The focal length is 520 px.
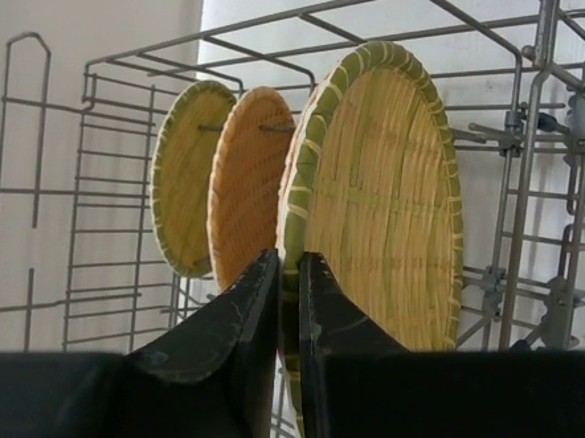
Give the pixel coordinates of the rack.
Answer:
[531,29]

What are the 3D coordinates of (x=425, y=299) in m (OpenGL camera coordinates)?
(0.063, -0.038, -0.243)

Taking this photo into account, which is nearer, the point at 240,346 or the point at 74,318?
the point at 240,346

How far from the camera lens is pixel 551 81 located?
35.6 cm

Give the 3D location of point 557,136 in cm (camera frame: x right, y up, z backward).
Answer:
(16.5, 5.1, -31.0)

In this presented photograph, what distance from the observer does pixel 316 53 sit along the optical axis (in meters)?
0.535

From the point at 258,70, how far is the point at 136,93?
5.94 inches

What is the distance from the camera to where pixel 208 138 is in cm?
46.9

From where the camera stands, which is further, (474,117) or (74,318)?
(74,318)

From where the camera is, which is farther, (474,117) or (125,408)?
(474,117)

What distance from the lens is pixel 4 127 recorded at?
575mm

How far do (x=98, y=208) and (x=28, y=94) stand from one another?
0.483 feet

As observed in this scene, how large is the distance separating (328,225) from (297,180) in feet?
0.197

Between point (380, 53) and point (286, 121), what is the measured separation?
0.244 metres

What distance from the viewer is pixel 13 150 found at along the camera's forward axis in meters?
0.583

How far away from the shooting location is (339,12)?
51.4cm

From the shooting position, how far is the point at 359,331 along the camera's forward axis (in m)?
0.087

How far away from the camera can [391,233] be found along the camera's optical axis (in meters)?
0.226
